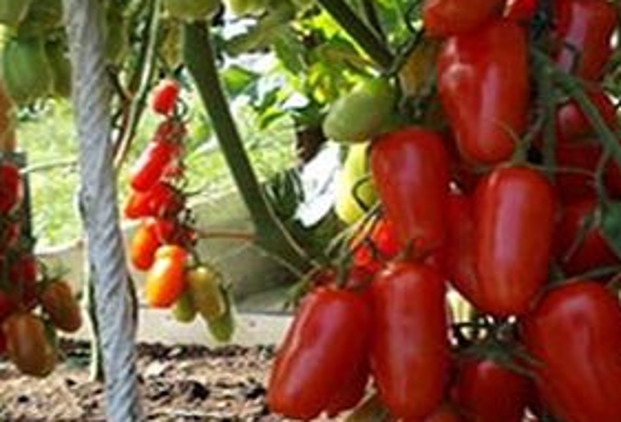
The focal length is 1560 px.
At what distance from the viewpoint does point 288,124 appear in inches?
120

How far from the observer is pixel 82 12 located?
2.69 feet

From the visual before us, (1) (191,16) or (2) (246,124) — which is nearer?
(1) (191,16)

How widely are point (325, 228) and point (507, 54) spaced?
118cm

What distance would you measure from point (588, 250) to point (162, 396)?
142 cm

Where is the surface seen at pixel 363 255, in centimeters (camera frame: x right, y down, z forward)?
(3, 3, 89)

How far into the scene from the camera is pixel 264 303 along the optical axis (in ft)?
9.62

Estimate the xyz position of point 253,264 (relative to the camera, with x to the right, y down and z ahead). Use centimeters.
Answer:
(-11, 11, 308)

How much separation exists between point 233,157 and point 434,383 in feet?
2.04

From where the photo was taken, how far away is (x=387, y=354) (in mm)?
751

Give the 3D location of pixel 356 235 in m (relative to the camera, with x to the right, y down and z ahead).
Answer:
(0.03, 0.01, 0.87)

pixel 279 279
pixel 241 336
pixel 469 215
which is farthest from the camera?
pixel 279 279

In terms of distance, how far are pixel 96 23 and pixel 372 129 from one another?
0.16 meters

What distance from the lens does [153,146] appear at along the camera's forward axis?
1957 millimetres

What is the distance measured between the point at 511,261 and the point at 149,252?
1287 mm

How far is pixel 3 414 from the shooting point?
6.60ft

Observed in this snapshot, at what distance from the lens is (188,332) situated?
2.65 metres

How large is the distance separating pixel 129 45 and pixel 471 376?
1.02 m

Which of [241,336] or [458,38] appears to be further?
[241,336]

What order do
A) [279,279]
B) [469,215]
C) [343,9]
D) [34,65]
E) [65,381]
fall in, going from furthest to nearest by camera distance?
[279,279], [65,381], [34,65], [343,9], [469,215]

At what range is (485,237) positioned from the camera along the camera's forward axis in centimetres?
73

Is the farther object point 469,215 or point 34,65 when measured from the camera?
point 34,65

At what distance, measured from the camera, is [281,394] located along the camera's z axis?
781 millimetres
